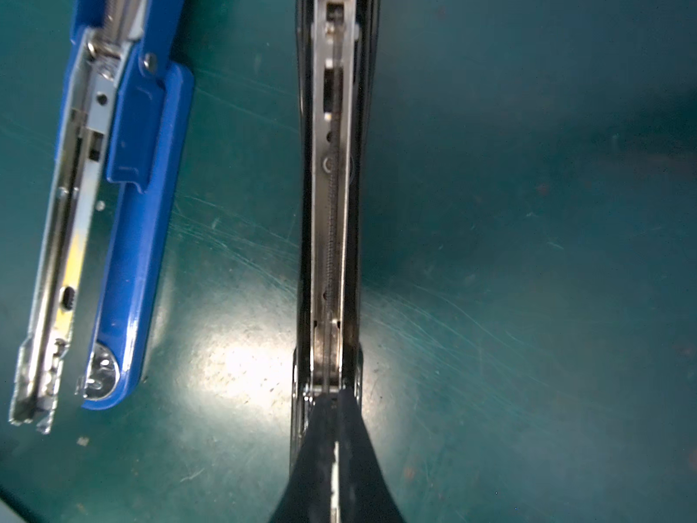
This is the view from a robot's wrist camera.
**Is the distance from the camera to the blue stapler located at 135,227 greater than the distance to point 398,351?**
no

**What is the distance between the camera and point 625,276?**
13.7 cm

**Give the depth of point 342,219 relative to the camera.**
9.0 cm

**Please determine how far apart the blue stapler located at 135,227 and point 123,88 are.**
5.1 cm

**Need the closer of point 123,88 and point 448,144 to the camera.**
point 123,88

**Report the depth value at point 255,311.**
13.6 cm

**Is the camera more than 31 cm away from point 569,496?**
no

